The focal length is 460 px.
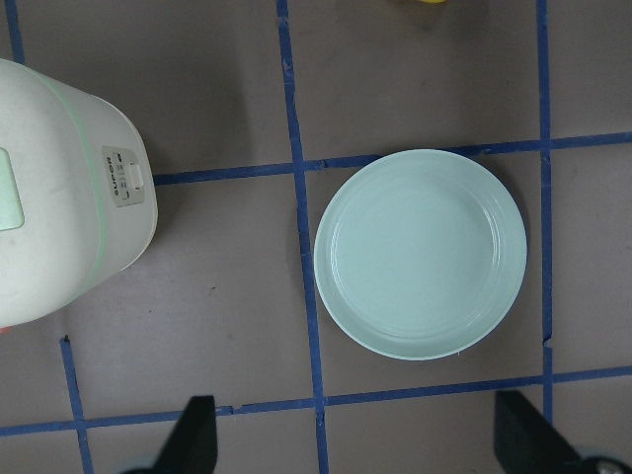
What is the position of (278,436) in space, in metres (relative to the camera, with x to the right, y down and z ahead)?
(-0.041, 0.210, 0.482)

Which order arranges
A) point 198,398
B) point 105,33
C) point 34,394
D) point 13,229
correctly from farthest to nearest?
point 34,394 → point 105,33 → point 13,229 → point 198,398

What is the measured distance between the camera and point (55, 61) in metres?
0.42

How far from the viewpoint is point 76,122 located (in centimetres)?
28.2

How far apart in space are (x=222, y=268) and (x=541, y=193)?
32.2 centimetres

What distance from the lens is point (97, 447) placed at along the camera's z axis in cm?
47.8

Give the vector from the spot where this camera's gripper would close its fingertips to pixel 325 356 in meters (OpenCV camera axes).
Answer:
(-0.004, 0.065, 0.310)

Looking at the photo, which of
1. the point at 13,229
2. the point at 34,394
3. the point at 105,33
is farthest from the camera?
the point at 34,394

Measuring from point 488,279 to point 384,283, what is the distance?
103 mm

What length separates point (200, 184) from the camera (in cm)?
44.1

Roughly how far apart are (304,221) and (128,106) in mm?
197

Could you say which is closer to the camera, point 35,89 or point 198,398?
point 198,398

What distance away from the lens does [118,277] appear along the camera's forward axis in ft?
1.48

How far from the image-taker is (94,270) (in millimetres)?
297

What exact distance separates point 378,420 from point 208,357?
188mm

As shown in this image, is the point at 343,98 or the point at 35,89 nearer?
the point at 35,89

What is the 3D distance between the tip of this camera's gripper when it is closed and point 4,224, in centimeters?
22.0

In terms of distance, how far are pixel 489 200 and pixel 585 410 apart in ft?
0.83

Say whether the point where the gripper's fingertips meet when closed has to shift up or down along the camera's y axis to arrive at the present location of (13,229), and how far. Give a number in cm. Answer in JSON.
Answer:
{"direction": "up", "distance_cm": 6.2}

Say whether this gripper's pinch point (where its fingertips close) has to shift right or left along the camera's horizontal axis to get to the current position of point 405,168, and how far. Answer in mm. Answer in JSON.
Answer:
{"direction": "right", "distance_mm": 69}

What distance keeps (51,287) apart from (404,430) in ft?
1.21

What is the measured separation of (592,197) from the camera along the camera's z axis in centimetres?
45.2

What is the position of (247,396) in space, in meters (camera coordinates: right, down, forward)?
(-0.073, 0.164, 0.474)

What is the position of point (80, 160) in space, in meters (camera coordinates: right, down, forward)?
(-0.144, -0.046, 0.277)

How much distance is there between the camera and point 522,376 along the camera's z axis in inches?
18.84

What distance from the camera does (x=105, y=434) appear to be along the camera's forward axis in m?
0.48
